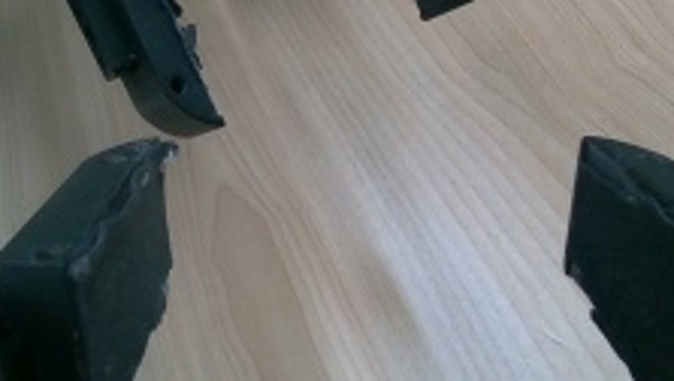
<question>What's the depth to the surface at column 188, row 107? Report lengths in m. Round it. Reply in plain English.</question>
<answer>About 0.13 m from the camera.</answer>
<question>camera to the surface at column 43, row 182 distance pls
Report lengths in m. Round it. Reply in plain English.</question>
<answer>The surface at column 43, row 182 sits about 0.26 m away.</answer>
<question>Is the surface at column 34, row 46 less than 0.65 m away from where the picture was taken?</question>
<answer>yes</answer>
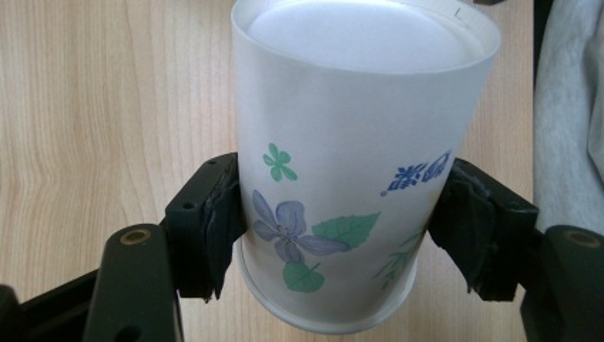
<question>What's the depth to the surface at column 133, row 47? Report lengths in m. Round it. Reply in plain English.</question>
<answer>About 0.19 m from the camera.</answer>
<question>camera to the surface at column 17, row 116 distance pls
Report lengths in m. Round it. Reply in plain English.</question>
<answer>The surface at column 17, row 116 sits about 0.19 m away.</answer>
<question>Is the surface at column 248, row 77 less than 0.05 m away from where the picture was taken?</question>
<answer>no</answer>
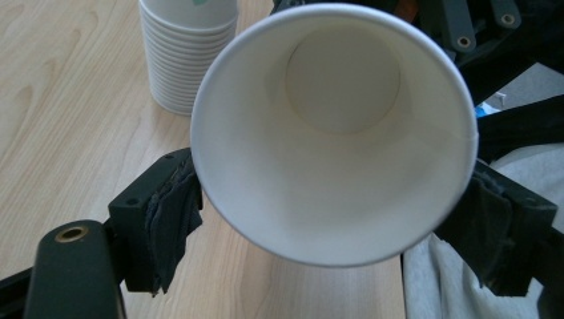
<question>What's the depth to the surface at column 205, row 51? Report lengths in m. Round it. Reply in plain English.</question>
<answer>About 0.22 m from the camera.</answer>
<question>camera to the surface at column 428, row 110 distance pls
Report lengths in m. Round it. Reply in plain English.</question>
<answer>The surface at column 428, row 110 sits about 0.08 m away.</answer>
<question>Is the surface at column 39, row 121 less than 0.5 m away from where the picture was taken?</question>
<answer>yes</answer>
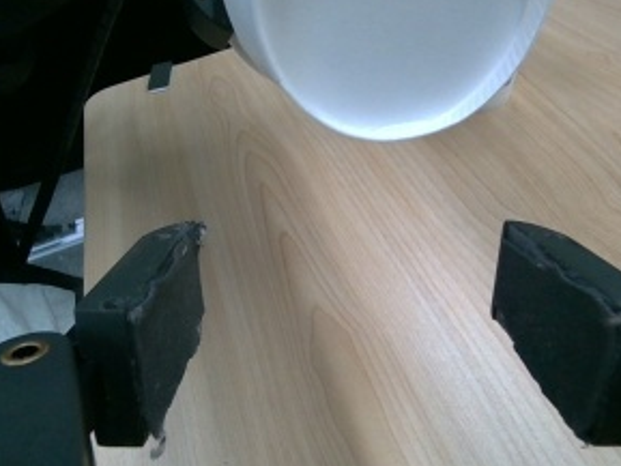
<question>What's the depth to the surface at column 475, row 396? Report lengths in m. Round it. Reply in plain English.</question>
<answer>About 0.21 m from the camera.</answer>
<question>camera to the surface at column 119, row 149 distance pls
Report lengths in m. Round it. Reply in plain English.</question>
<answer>The surface at column 119, row 149 sits about 0.37 m away.</answer>
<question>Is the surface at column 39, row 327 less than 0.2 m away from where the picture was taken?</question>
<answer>no</answer>
